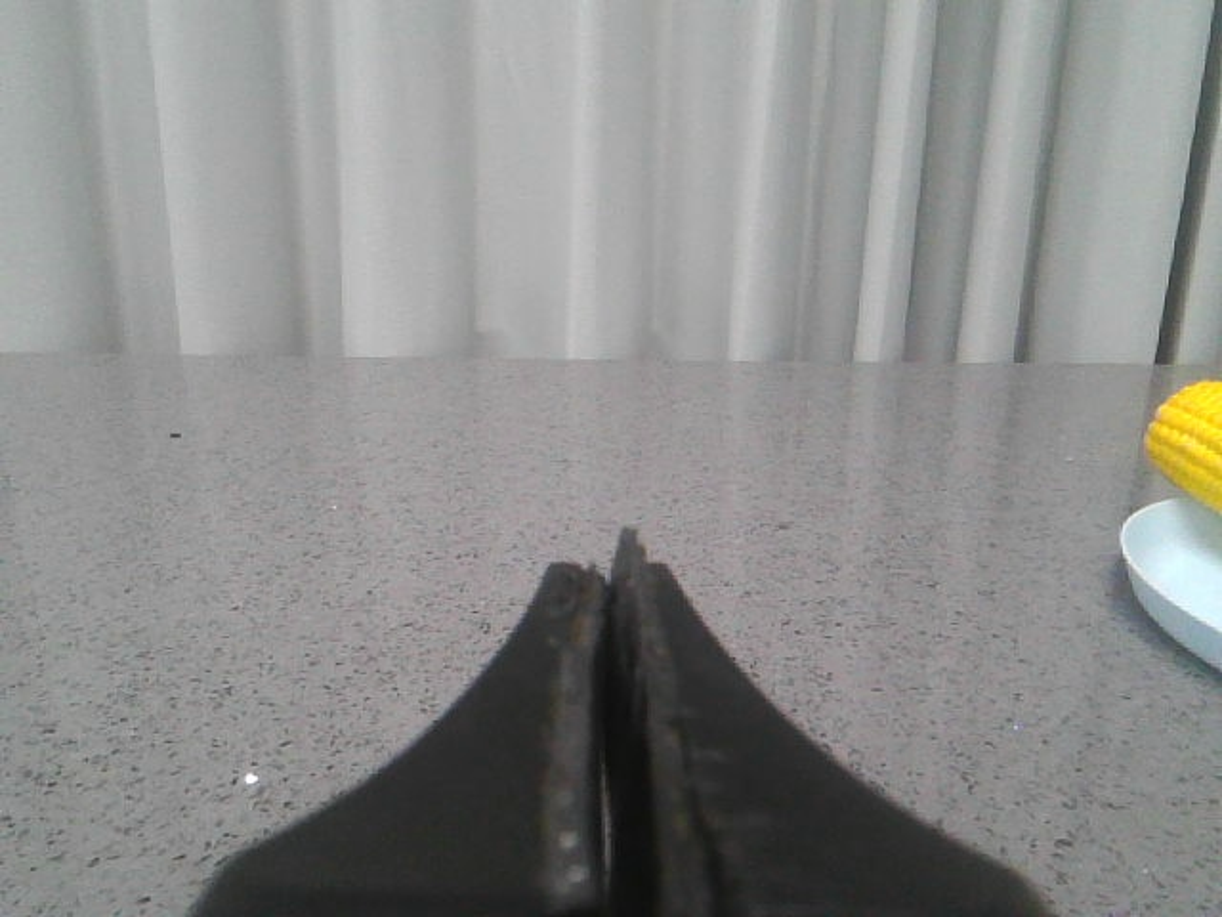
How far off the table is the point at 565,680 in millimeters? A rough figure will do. About 122 millimetres.
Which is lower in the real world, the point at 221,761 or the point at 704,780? The point at 221,761.
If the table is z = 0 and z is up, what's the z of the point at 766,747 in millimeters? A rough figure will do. About 124 millimetres.
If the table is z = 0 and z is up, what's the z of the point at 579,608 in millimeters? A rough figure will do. About 120 millimetres.
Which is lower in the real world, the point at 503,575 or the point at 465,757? The point at 503,575.
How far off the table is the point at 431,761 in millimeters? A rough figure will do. About 125 millimetres.
